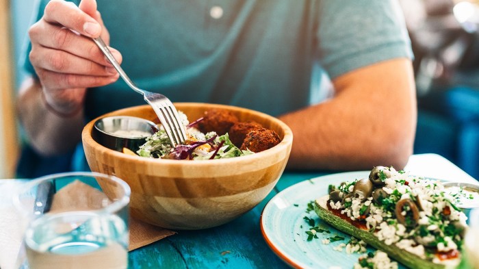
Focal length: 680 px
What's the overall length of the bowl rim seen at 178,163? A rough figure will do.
Roughly 195 millimeters.
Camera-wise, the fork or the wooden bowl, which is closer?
The nearer one is the wooden bowl.
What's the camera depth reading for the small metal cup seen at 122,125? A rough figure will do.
That's 747 millimeters.
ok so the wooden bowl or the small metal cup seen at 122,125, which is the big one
The wooden bowl is physically larger.
